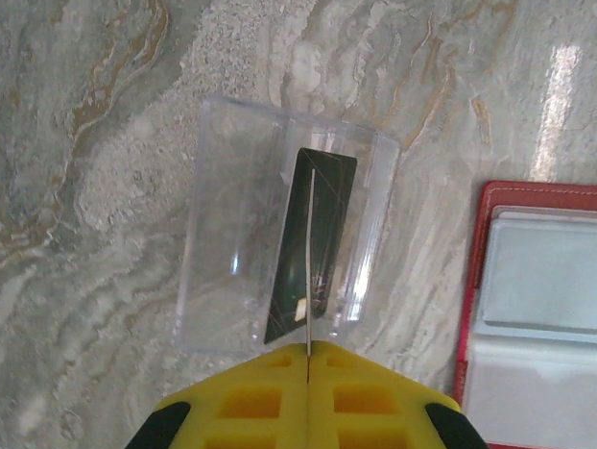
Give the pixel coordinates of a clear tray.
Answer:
(231, 234)

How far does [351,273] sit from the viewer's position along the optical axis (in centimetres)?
20.8

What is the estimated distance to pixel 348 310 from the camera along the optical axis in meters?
0.212

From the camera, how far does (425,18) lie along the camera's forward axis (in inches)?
7.14

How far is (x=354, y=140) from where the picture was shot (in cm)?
19.5

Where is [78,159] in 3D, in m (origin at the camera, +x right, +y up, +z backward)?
(-0.123, 0.036, -0.209)

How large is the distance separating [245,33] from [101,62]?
0.079 meters

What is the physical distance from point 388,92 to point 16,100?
20.1cm

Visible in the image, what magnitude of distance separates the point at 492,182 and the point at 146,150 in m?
0.183

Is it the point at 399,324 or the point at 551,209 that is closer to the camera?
the point at 551,209

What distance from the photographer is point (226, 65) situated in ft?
0.634

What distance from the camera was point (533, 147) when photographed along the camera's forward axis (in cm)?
18.8

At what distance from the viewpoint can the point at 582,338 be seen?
0.195 m

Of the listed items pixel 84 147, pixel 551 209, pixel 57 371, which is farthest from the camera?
pixel 57 371

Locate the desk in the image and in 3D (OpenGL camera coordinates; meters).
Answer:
(87,282), at (-0.125, -0.034, -0.222)

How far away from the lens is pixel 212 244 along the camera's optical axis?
0.211 m

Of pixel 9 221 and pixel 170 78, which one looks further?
pixel 9 221

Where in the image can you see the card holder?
(472, 282)

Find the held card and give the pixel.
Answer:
(309, 262)

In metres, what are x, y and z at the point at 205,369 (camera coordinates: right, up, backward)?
(-0.056, -0.087, -0.226)

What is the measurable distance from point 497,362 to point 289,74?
0.190 metres
